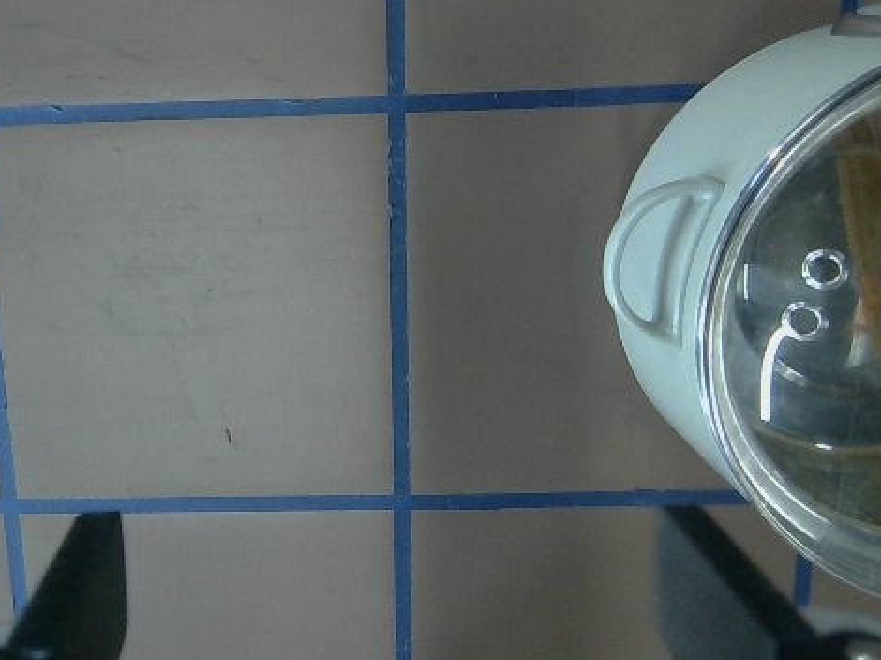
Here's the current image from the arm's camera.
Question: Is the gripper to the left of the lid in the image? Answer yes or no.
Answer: Yes.

